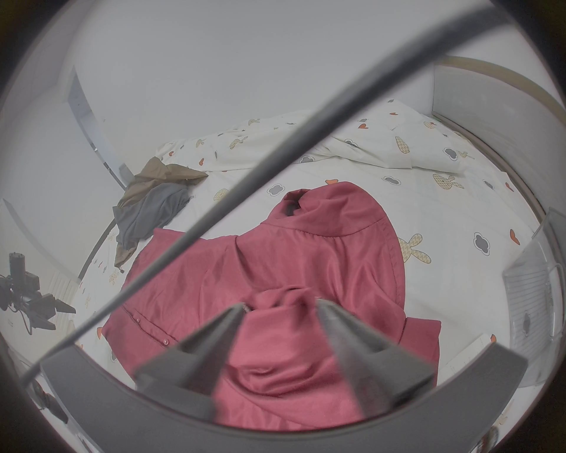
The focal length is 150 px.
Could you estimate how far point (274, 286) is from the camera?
0.660 ft

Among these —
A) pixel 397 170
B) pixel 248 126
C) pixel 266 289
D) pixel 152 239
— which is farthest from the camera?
pixel 248 126

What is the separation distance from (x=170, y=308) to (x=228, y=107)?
1.08 m

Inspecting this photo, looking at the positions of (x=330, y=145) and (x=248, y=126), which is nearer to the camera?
(x=330, y=145)

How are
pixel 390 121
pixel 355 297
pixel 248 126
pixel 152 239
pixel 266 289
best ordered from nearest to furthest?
pixel 355 297 < pixel 266 289 < pixel 152 239 < pixel 390 121 < pixel 248 126

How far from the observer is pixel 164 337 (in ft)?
0.62

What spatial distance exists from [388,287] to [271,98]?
1.01 meters

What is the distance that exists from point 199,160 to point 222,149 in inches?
8.97

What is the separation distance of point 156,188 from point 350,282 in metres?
0.59

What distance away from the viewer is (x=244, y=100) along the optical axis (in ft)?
2.46

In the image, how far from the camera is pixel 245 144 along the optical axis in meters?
0.52

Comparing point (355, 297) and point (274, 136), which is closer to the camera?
point (355, 297)

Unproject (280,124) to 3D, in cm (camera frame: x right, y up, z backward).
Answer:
(-1.0, 47.9, -63.7)

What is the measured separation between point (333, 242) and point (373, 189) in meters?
0.19

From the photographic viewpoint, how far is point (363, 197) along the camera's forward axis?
19.5cm

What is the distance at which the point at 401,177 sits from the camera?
0.977ft

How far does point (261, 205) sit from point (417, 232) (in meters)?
0.33

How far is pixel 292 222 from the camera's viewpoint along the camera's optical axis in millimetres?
196

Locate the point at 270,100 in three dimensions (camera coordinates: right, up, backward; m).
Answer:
(-0.070, 0.738, -0.733)

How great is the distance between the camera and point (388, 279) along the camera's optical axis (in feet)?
0.52

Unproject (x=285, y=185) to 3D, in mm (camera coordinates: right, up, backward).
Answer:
(7, 107, -389)

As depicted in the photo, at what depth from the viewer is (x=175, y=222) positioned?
1.405ft

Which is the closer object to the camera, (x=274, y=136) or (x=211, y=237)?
(x=211, y=237)
